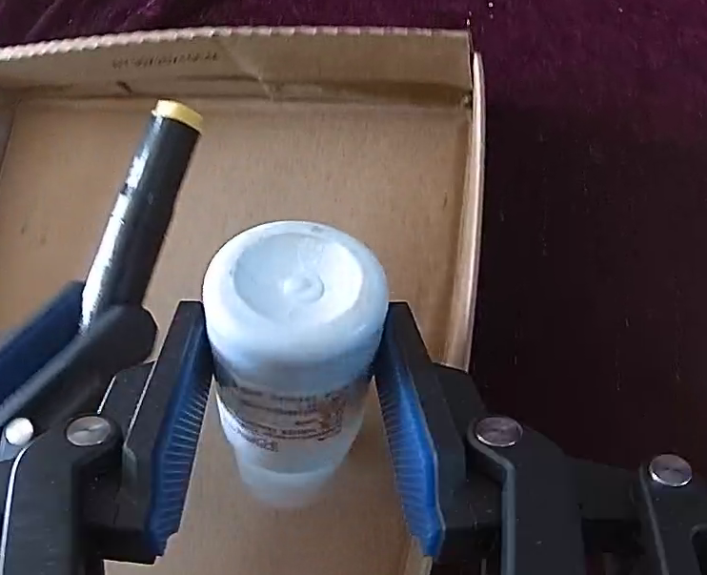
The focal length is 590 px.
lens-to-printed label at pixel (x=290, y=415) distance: 11 cm
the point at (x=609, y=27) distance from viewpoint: 16 cm
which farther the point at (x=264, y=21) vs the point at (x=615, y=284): the point at (x=264, y=21)
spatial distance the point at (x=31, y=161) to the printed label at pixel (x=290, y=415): 17 cm
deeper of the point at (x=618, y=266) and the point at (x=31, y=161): the point at (x=31, y=161)
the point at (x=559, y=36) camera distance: 16 cm
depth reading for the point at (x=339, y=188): 17 cm
